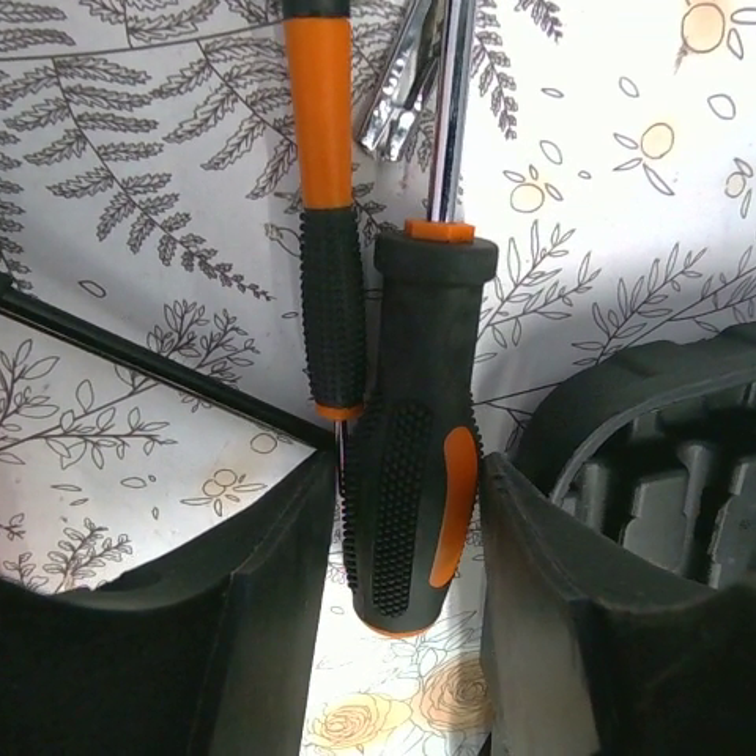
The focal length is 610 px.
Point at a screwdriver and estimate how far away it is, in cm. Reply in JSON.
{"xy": [315, 24], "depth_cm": 9.9}
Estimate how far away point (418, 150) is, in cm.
12.6
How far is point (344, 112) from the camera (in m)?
0.108
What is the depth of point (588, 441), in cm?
12.6
